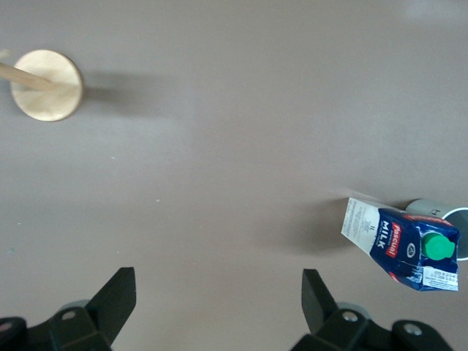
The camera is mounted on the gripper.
**gripper has to go left to reach the milk located at (400, 246)?**
No

**Along the approach axis only, how far from the fingertips to the milk located at (400, 246)? (Unit: centimeters) Leave out the unit.**
19.2

